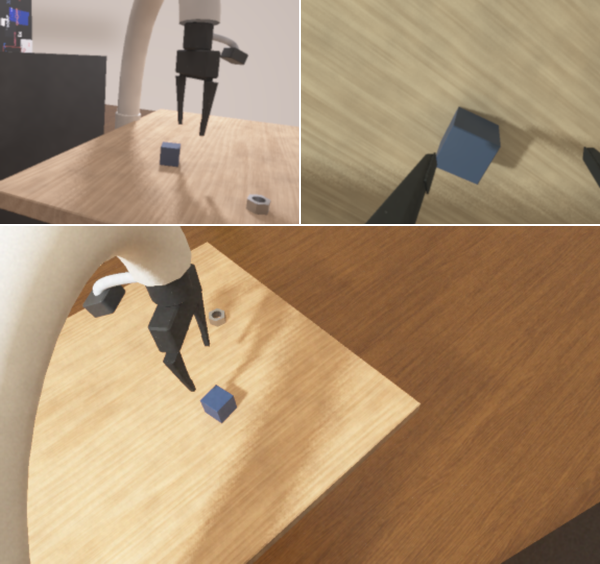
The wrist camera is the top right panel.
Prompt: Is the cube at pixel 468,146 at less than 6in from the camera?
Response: no

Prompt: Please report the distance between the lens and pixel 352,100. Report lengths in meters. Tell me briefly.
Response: Along the camera's viewing axis, pixel 352,100 is 0.25m out.

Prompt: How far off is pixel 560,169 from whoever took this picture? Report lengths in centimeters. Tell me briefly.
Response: In this image, the depth of pixel 560,169 is roughly 25cm.

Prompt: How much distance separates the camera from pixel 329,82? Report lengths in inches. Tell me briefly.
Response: Pixel 329,82 is at a depth of 10in.

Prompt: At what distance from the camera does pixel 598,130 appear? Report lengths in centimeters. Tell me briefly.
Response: From the lens, pixel 598,130 is about 23cm away.

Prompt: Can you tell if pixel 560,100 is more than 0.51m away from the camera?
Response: no

